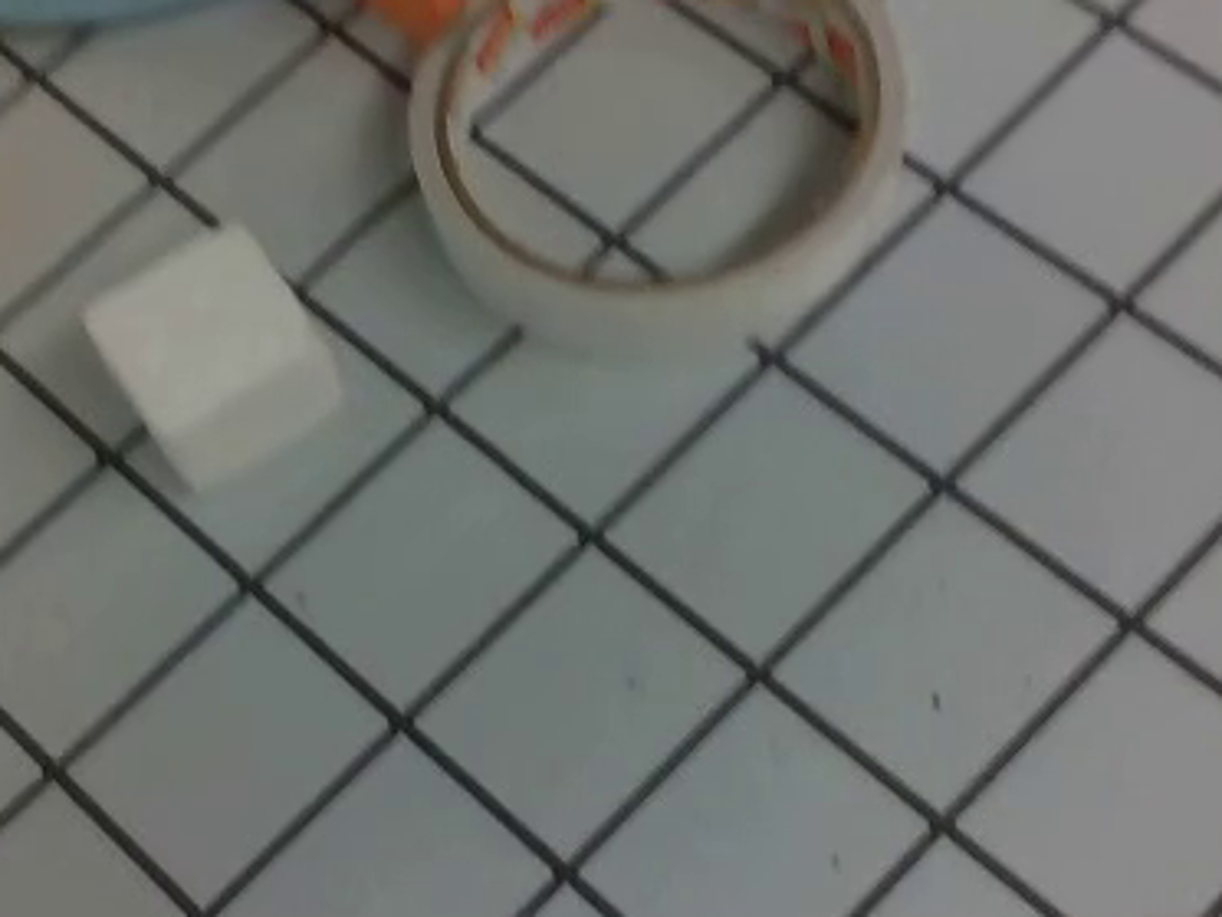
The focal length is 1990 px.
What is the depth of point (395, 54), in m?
0.411
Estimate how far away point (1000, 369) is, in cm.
36.5
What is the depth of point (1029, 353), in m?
0.366
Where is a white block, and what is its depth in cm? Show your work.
Position in the image: (225, 366)
Endpoints: (158, 261), (275, 448)
Size in the image = √((275 - 158)² + (448 - 261)²) = 221 px
True size ≈ 4.0 cm
Depth = focal length × true size / size in the image = 1990 × 4.0 / 221 = 36.0 cm
